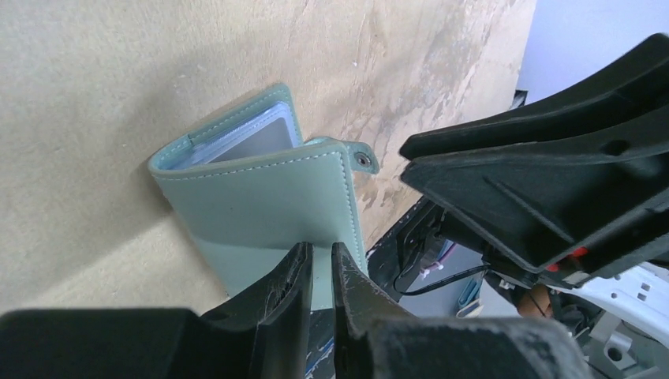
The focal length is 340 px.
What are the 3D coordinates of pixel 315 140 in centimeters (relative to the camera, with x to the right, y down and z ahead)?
(-1.5, -3.2, 20.8)

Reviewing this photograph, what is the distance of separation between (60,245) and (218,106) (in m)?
0.08

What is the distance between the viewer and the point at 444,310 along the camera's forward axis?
0.62m

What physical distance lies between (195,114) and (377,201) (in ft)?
0.62

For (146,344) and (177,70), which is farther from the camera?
(177,70)

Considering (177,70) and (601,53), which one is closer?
(177,70)

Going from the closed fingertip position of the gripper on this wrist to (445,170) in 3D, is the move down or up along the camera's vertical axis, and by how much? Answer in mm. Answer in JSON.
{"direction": "up", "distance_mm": 35}

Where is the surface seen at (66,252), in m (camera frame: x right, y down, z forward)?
(-0.102, 0.022, 0.125)

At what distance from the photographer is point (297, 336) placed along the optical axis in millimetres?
96

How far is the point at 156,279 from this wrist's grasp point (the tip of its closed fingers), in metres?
0.08

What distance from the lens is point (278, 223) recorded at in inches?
5.39

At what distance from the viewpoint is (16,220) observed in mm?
110

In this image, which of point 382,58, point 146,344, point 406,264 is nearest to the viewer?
point 146,344

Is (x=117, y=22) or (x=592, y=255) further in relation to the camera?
(x=592, y=255)

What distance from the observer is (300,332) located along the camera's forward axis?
0.10 m

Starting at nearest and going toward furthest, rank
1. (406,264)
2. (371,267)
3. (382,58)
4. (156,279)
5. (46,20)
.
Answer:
(46,20), (156,279), (382,58), (371,267), (406,264)

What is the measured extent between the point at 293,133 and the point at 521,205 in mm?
120

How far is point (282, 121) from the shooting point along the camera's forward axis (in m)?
0.18

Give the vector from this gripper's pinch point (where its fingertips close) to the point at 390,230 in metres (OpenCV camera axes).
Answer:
(0.059, 0.013, 0.198)

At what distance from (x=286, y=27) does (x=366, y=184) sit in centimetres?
14.3

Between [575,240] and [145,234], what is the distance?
189mm

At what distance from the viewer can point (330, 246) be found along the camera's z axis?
0.14m

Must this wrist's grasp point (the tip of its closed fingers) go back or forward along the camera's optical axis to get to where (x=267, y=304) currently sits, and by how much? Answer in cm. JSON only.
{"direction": "back", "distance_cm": 6.9}

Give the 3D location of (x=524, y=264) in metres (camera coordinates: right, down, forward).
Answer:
(0.090, 0.035, 0.164)

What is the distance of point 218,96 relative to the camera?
0.15 m

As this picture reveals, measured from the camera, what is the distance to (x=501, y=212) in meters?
0.16

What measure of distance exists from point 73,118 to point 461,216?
0.16m
